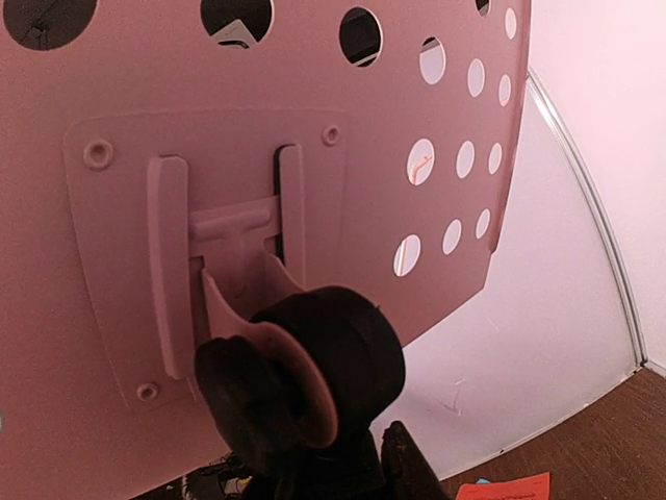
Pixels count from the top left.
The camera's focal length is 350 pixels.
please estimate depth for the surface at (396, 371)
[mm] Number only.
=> 68
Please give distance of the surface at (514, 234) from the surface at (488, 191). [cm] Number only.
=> 60.6
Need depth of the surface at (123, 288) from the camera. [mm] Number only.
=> 77
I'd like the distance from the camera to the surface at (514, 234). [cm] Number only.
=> 72.2
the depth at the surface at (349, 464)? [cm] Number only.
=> 6.3
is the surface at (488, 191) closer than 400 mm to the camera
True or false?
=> True
